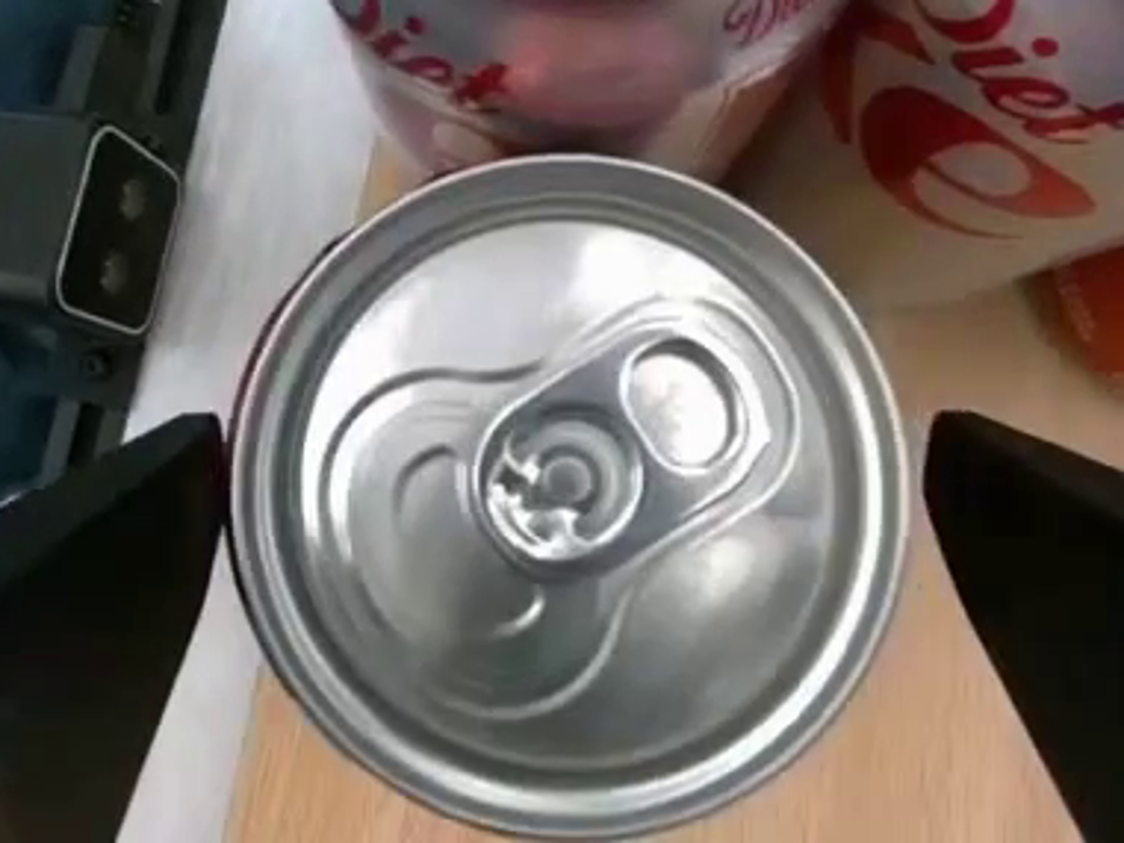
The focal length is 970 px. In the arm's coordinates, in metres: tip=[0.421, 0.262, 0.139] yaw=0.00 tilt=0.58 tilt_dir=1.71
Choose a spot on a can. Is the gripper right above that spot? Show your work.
Can: at (564, 490)
Going straight down, the gripper lands at: (581, 476)
Offset right in the image ≈ -0.002 m
Offset up in the image ≈ -0.003 m
Image right, in the arm's axes = (cos(yaw), sin(yaw)) = (cos(0.00), sin(0.00)) = (1.000, 0.000)
Image up, in the arm's axes = (-sin(yaw), cos(yaw)) = (0.000, 1.000)
Move = offset right * image right + offset up * image up = -0.002 * (1.000, 0.000) + (-0.003) * (0.000, 1.000) = (-0.002, -0.003) m
Goal = tip + move = (0.421, 0.262) + (-0.002, -0.003) = (0.419, 0.259) m
Length of the move = sqrt((-0.002)^2 + (-0.003)^2) = 0.004 m
Lined up (within 0.02 m)? 0.004 < 0.02, so yes
